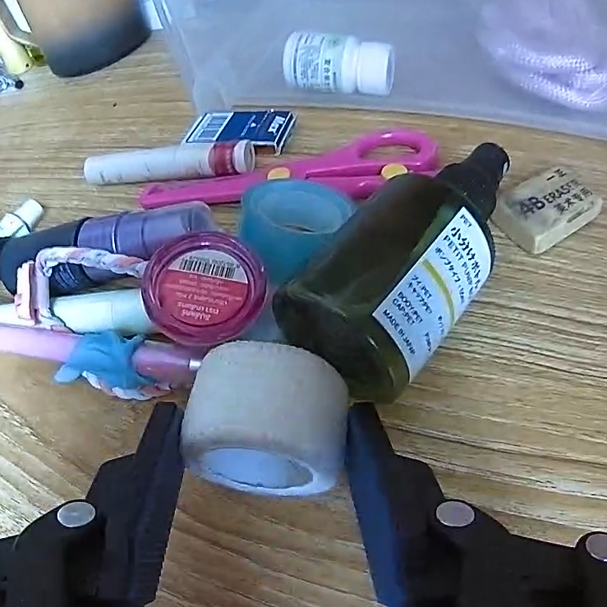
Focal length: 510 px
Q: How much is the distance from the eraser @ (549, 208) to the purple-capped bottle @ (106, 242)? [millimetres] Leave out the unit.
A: 151
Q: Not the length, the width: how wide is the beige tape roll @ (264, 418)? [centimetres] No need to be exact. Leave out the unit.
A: 4
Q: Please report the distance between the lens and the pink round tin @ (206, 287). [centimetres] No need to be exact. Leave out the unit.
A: 14
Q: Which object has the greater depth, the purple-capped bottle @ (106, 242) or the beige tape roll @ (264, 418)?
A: purple-capped bottle
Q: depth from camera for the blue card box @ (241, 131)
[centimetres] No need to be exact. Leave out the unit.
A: 23
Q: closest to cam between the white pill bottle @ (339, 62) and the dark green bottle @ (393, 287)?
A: dark green bottle
